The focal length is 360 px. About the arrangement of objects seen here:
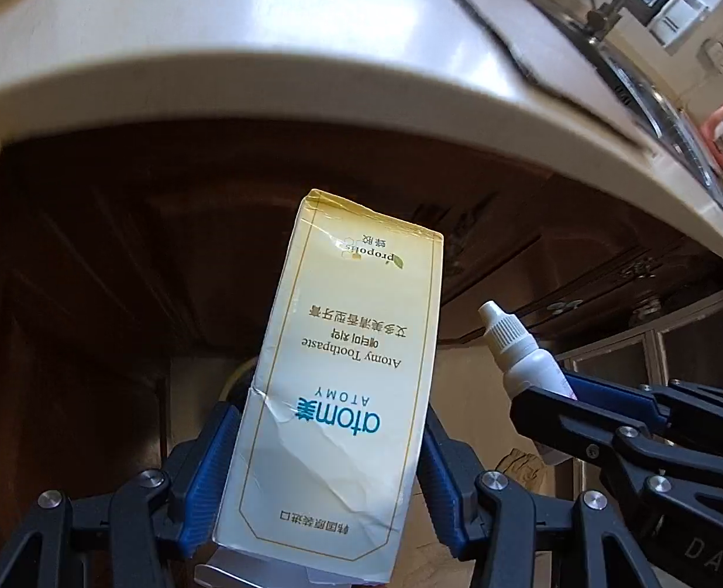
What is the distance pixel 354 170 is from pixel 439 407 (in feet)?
2.62

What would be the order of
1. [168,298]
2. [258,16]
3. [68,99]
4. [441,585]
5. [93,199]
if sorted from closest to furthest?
[68,99] → [258,16] → [93,199] → [168,298] → [441,585]

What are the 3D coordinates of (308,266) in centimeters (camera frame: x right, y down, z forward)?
(-1.6, -0.8, 10.6)

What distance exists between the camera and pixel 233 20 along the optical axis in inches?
4.76

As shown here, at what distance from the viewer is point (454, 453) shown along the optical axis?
8.7cm

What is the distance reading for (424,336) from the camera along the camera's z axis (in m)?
0.10

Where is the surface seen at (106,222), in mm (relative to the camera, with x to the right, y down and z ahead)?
(-186, -57, 215)

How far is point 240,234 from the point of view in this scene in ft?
0.88

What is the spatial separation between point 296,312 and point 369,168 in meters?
0.14

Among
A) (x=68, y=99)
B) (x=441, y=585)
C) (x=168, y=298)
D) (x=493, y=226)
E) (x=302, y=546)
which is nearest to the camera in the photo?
(x=302, y=546)

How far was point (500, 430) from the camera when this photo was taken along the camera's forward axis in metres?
0.93

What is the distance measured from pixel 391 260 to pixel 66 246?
10.34 inches

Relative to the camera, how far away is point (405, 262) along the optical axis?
0.11m

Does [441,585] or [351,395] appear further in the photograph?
[441,585]

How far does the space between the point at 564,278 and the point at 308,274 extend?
1.607 feet

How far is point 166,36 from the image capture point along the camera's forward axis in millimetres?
107

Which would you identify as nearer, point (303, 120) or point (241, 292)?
point (303, 120)

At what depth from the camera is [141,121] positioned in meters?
0.13

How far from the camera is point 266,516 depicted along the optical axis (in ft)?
0.26

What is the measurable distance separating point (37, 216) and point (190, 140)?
0.410 feet

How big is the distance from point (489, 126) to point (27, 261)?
0.946 feet

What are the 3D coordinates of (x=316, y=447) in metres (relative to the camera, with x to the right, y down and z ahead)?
(-0.011, 0.040, 0.089)

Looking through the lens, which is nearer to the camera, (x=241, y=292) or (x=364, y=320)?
(x=364, y=320)
